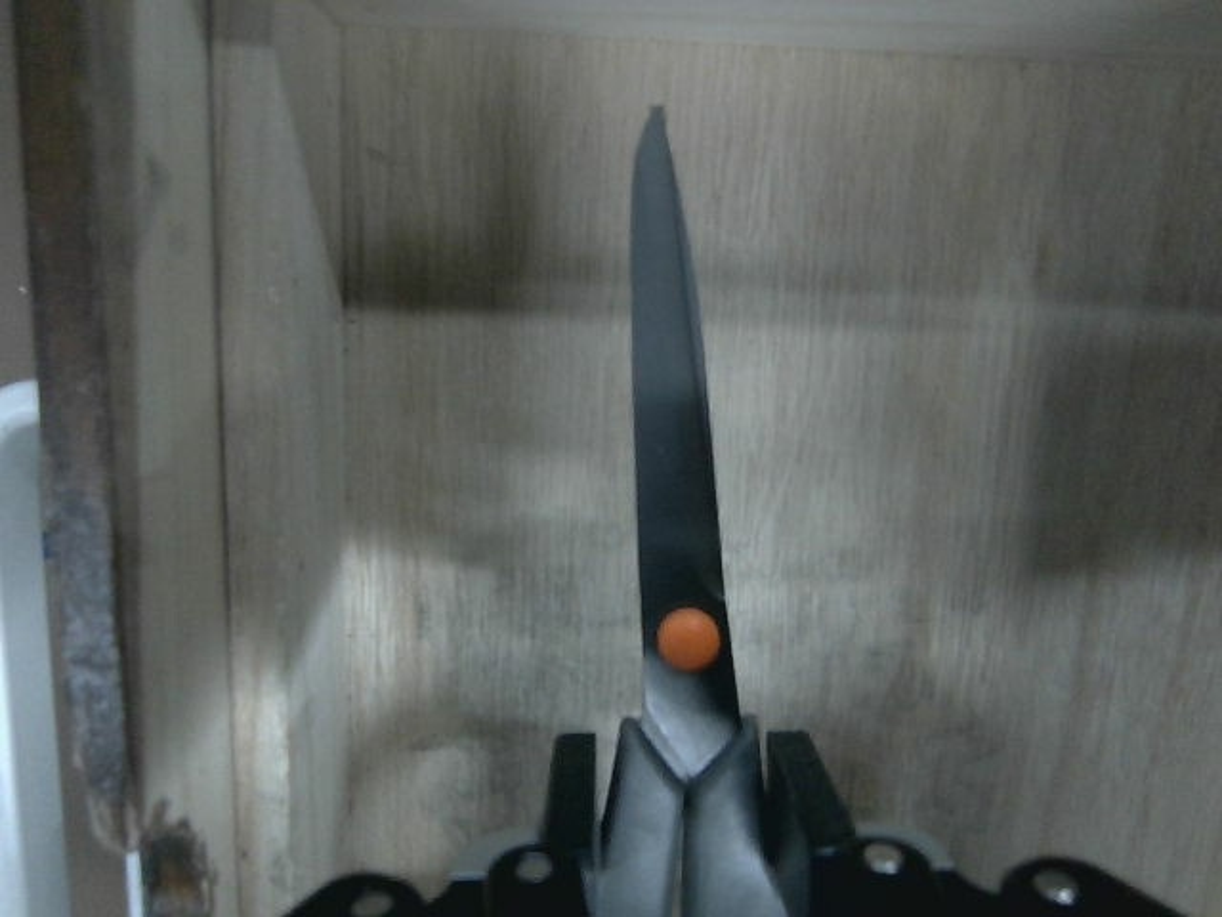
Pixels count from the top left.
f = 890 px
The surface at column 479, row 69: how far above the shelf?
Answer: 0.0 centimeters
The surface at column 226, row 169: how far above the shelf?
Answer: 3.3 centimeters
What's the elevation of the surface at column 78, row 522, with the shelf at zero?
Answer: 6.5 centimeters
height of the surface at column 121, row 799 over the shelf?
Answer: 6.6 centimeters
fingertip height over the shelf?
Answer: 3.6 centimeters
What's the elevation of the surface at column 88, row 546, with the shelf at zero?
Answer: 6.5 centimeters
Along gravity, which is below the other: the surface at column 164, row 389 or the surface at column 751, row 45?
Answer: The surface at column 751, row 45
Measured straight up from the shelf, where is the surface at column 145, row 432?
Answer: 5.7 centimeters
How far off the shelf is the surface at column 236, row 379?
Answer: 3.4 centimeters
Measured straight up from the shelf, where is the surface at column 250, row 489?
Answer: 3.3 centimeters
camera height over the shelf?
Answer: 18.2 centimeters
